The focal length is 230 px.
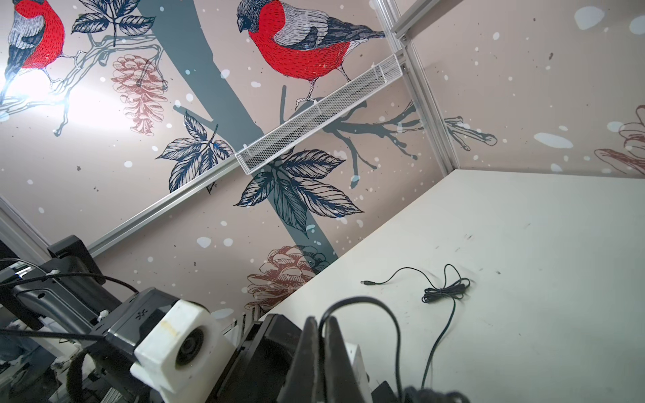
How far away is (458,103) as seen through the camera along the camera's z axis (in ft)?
2.022

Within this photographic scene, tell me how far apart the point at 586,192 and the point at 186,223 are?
834 mm

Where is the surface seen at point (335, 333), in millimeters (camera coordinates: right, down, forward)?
(5, 45, 81)

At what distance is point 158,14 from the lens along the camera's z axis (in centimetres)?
52.1

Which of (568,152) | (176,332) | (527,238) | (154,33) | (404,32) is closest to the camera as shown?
(176,332)

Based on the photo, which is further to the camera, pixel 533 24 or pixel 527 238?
pixel 533 24

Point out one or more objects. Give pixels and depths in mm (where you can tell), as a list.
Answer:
- loose thin lead [445,289]: 361 mm
- table [523,227]: 394 mm
- white switch [356,352]
- black cable [363,300]

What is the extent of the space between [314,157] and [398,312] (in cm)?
42.3

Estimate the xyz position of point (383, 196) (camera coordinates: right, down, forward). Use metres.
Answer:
(0.198, -0.005, 0.723)

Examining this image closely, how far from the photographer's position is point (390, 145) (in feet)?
2.311

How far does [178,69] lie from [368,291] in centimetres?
65.0

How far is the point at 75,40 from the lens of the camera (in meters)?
0.490

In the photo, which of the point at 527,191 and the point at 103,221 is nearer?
the point at 527,191

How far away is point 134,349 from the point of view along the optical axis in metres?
0.116

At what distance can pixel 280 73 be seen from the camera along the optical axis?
0.601m

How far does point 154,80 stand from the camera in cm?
53.6

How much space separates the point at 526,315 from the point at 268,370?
12.62 inches

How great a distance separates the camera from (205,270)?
0.623 metres
